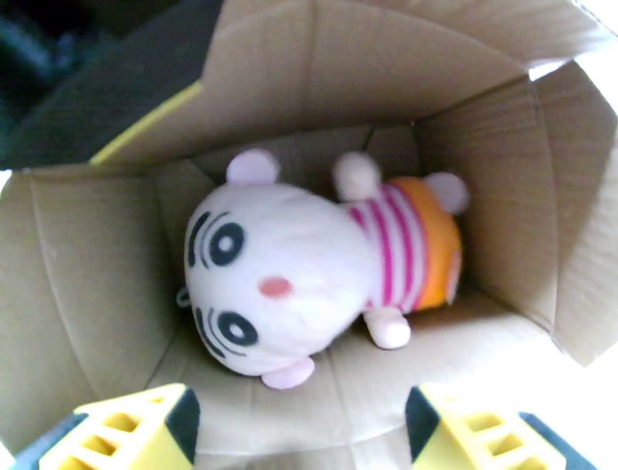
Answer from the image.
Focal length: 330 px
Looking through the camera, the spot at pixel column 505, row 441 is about 5.2 centimetres away.
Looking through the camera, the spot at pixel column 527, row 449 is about 4.4 centimetres away.
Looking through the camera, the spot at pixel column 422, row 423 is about 7.6 centimetres away.
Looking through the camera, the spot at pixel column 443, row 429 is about 6.3 centimetres away.
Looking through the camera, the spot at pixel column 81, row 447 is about 4.4 centimetres away.
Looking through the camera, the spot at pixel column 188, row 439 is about 7.8 centimetres away.
